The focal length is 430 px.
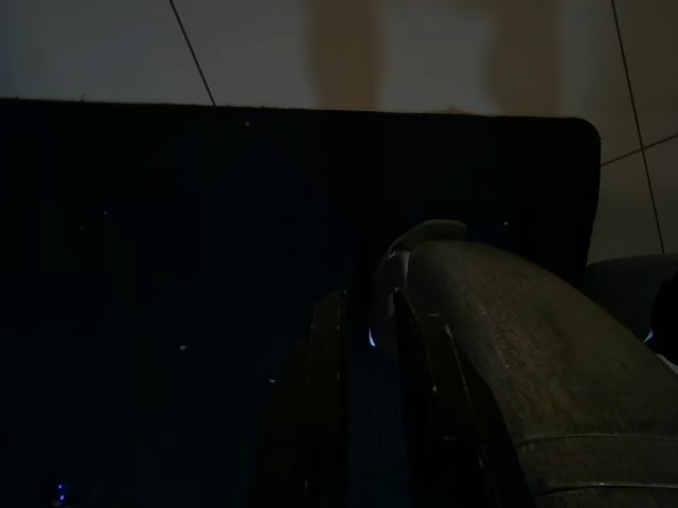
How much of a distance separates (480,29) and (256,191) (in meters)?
0.34

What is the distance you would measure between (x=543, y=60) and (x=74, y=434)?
744mm

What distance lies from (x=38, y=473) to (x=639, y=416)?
0.63 metres

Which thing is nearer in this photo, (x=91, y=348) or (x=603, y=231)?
(x=91, y=348)

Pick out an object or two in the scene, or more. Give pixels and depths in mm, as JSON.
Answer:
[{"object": "black mat", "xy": [211, 265], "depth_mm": 507}]

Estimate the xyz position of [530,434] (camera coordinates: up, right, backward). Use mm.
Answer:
(-38, 39, -90)

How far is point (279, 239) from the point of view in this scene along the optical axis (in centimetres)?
51.7

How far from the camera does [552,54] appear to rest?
556 millimetres

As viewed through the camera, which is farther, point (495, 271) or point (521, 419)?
point (495, 271)

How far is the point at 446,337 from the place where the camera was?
89 millimetres

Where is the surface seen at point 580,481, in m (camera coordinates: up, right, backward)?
(-0.044, 0.046, -0.084)

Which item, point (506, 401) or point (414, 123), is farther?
point (414, 123)

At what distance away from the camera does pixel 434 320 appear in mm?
94

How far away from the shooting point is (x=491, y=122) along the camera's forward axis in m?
0.56

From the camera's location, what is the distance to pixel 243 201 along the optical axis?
506 millimetres

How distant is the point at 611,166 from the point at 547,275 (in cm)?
54.8

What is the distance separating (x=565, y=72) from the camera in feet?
1.85

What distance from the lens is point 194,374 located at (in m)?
0.52
